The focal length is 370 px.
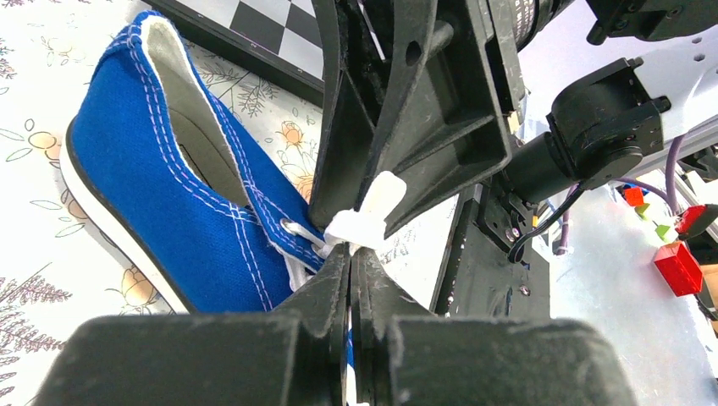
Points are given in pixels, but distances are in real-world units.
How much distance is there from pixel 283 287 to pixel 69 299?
87mm

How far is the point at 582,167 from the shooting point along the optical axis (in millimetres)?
329

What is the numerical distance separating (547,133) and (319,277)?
1.106 ft

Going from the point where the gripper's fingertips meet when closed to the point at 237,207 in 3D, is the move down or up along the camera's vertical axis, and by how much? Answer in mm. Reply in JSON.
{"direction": "up", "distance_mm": 18}

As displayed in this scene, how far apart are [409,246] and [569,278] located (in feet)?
0.785

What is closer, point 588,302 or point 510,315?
point 510,315

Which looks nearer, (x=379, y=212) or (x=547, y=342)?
(x=547, y=342)

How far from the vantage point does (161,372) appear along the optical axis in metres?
0.030

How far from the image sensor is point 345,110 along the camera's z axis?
16.9 centimetres

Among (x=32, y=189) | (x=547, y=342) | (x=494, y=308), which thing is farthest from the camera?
(x=494, y=308)

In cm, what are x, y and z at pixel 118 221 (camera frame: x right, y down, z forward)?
(-9.8, 0.6, 14.6)

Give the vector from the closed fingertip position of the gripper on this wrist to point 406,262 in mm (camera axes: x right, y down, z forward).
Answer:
(36, 23, 121)

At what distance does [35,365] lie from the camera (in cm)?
13.2

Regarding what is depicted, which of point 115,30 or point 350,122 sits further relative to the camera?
point 115,30

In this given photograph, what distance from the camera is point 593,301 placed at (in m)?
0.416

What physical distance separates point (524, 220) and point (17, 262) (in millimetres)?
390

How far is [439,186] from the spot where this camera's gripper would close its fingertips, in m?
0.048

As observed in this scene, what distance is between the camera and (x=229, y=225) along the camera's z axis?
5.52 inches

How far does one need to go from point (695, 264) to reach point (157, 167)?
2.746 feet

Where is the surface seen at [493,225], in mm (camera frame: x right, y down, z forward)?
(125, 18, 343)

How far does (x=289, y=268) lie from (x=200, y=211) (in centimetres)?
4.0

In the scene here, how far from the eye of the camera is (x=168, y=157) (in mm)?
136

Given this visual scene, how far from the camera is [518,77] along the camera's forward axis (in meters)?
0.157

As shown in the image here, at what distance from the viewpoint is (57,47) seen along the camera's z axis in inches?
7.44

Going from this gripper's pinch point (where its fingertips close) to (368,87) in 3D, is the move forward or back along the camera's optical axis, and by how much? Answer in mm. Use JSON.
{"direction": "forward", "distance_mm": 20}

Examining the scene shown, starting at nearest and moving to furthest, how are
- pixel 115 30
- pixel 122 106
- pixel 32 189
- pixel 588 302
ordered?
pixel 122 106 → pixel 32 189 → pixel 115 30 → pixel 588 302

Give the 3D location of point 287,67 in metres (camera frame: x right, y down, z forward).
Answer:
(-0.052, -0.099, 0.257)
